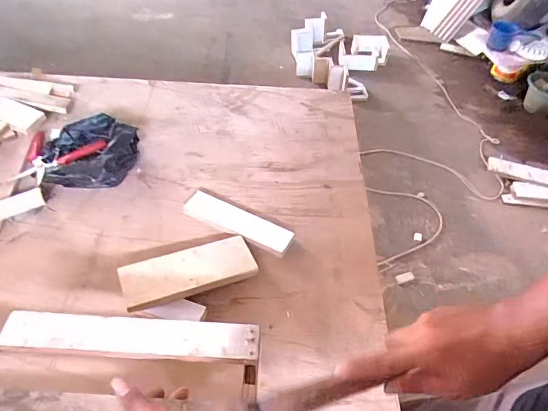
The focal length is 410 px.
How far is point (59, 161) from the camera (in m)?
0.796
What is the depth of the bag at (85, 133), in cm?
78.8
